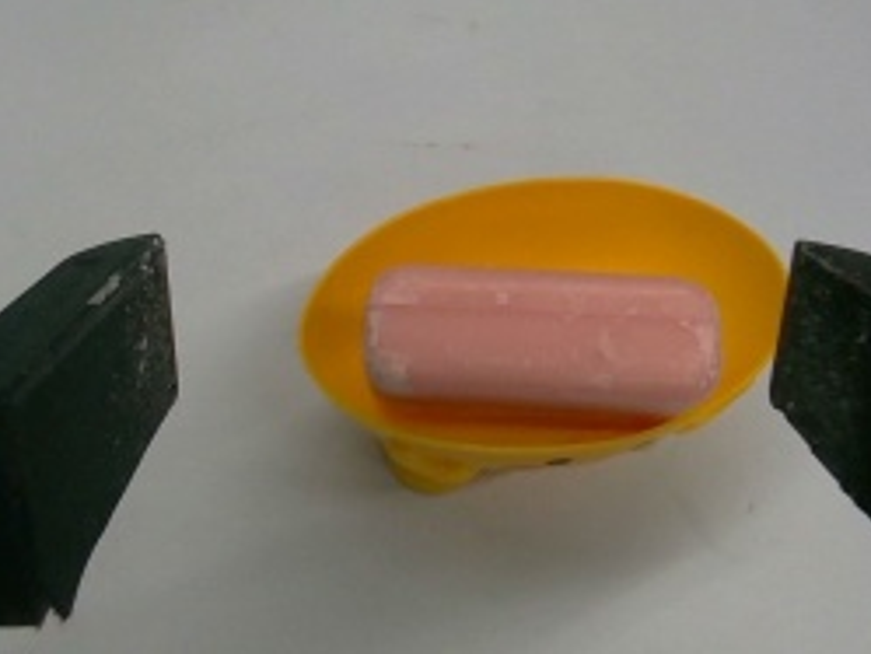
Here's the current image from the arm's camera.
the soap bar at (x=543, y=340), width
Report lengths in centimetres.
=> ~2.9 centimetres.
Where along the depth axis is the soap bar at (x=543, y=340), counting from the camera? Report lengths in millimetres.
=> ~159 millimetres.
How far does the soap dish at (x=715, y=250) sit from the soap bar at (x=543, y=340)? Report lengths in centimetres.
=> ~7.4 centimetres.
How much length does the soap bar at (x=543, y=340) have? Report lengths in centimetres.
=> ~7.4 centimetres.
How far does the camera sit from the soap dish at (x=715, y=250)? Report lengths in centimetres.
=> ~20.5 centimetres.
